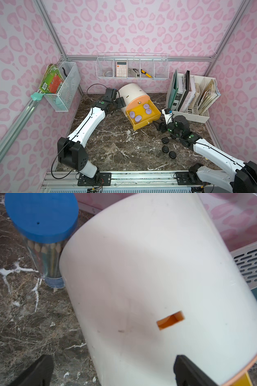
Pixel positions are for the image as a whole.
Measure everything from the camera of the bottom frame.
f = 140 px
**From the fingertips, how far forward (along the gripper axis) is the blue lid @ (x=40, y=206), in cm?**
Projected onto the approach axis, the distance from the fingertips to the blue lid @ (x=40, y=206) comes to 9.4 centimetres.

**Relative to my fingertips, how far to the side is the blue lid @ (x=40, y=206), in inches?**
In the left-right direction, the blue lid @ (x=40, y=206) is displaced from the claw by 2.9 inches to the left.

